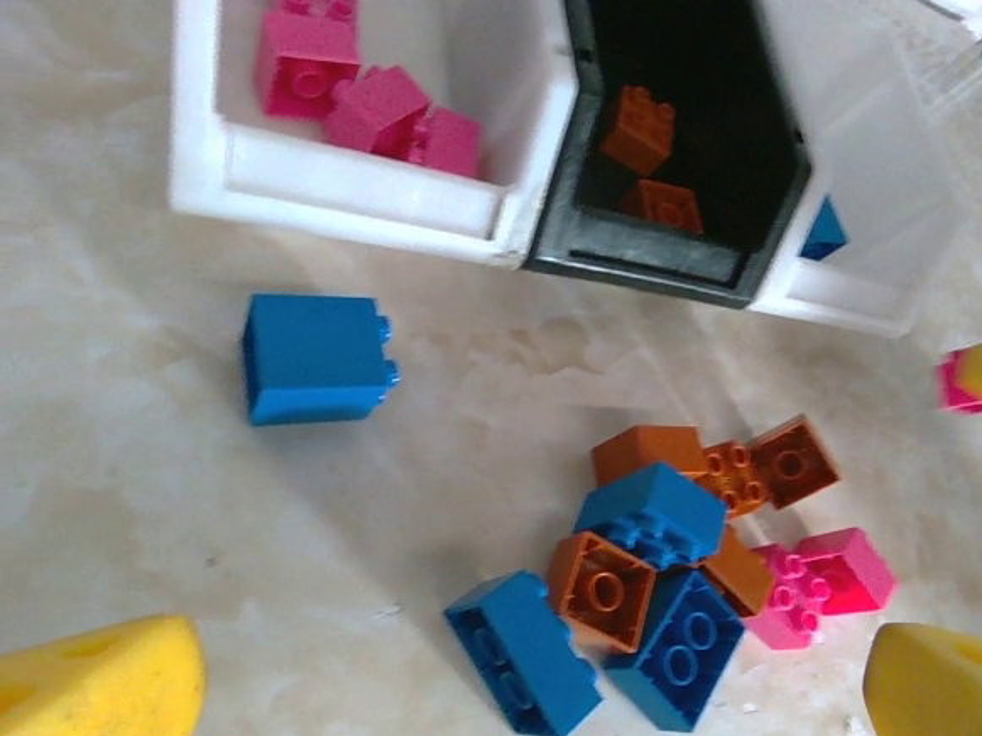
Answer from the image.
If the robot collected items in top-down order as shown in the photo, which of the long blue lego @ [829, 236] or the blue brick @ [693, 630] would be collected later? the blue brick
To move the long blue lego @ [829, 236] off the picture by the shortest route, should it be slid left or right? right
